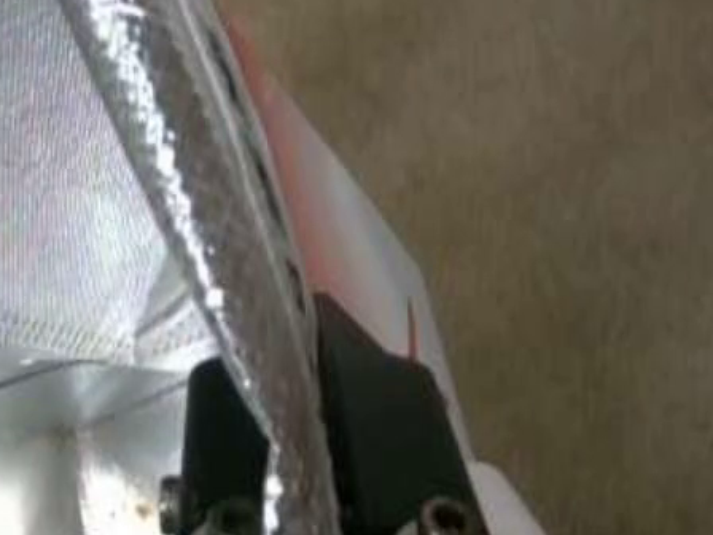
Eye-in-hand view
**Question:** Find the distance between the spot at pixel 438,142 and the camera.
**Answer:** 0.786 metres

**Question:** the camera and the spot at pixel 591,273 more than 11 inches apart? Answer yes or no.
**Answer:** Yes

